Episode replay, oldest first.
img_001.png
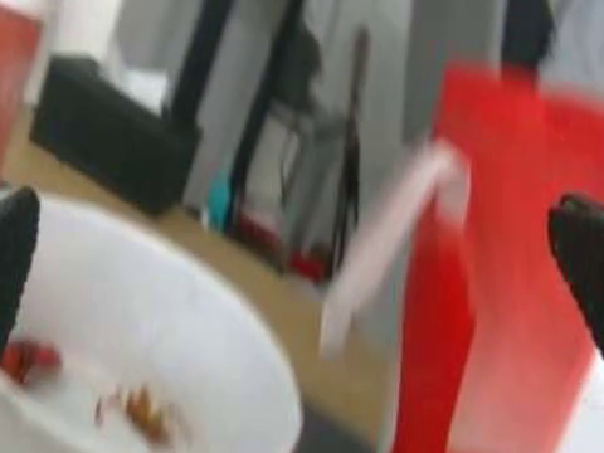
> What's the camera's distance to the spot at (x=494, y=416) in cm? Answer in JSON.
{"answer_cm": 29.9}
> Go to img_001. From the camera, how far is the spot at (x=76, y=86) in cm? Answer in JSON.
{"answer_cm": 78.8}
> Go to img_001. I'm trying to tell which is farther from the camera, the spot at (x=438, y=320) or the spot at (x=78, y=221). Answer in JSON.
{"answer": "spot at (x=78, y=221)"}
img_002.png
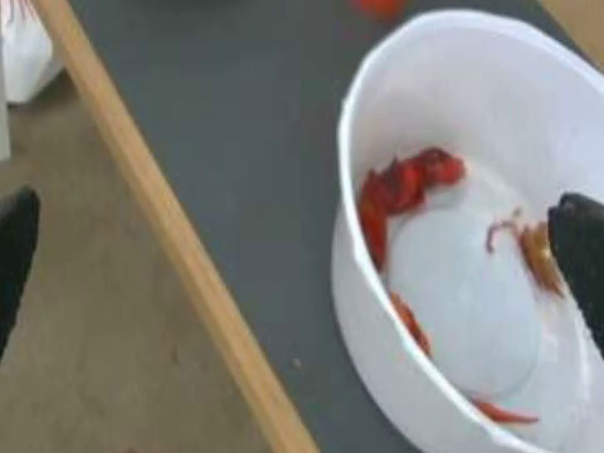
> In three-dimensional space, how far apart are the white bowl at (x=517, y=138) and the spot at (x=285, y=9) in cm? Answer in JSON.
{"answer_cm": 20.1}
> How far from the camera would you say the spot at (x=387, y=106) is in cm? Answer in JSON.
{"answer_cm": 42.0}
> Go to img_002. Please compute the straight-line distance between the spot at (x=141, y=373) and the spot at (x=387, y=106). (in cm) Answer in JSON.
{"answer_cm": 85.4}
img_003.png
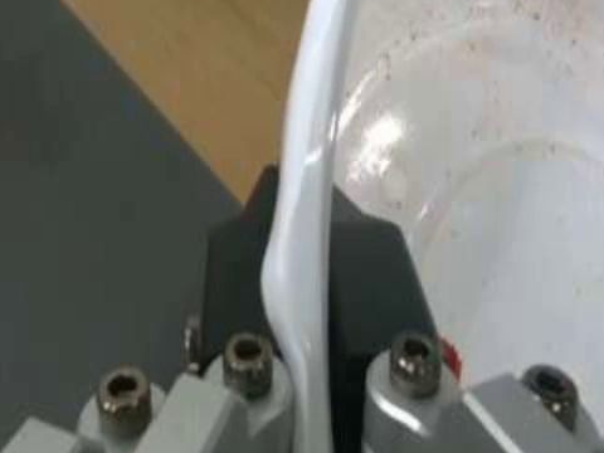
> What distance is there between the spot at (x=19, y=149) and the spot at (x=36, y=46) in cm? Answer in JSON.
{"answer_cm": 9.5}
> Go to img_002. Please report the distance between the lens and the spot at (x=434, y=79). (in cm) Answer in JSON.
{"answer_cm": 43.8}
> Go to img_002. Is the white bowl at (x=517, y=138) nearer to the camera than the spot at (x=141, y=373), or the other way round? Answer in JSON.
{"answer": "white bowl at (x=517, y=138)"}
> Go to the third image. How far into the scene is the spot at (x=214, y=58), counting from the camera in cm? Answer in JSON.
{"answer_cm": 64.5}
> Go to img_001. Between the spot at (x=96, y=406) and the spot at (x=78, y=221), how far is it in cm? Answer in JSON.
{"answer_cm": 10.4}
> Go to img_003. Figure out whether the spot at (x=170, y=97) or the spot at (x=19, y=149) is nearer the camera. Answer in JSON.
{"answer": "spot at (x=19, y=149)"}
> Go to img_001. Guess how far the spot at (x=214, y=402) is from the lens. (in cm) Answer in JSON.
{"answer_cm": 45.4}
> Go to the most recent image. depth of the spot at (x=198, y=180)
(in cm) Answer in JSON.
{"answer_cm": 57.5}
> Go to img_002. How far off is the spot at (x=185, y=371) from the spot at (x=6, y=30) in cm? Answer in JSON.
{"answer_cm": 62.6}
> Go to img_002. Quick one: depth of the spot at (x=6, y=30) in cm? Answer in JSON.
{"answer_cm": 117.3}
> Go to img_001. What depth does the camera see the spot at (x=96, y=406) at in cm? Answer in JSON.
{"answer_cm": 44.0}
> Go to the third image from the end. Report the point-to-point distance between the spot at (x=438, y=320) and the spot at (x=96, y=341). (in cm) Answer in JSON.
{"answer_cm": 26.7}
